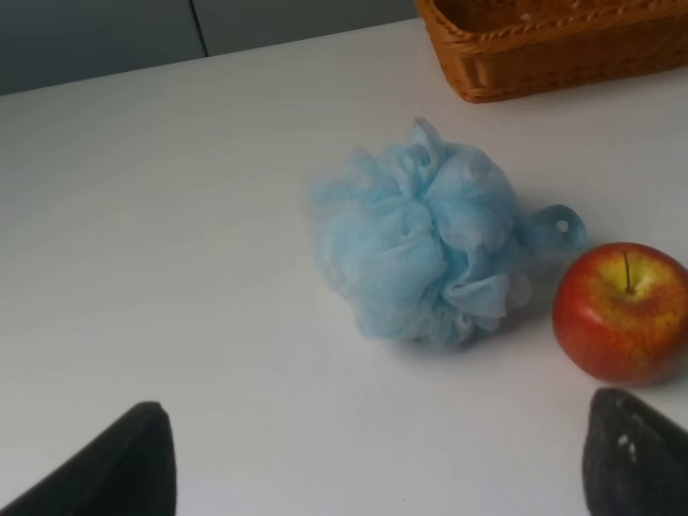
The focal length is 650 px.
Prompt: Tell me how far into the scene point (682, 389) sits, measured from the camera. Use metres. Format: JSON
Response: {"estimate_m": 0.404}

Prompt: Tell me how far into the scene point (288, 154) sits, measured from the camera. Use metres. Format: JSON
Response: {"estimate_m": 0.583}

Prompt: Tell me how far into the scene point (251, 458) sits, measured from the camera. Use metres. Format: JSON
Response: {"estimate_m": 0.404}

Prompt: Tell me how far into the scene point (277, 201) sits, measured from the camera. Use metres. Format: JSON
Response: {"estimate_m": 0.546}

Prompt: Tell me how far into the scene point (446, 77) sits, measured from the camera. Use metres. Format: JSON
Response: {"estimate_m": 0.631}

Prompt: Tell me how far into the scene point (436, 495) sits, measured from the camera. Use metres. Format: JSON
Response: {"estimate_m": 0.380}

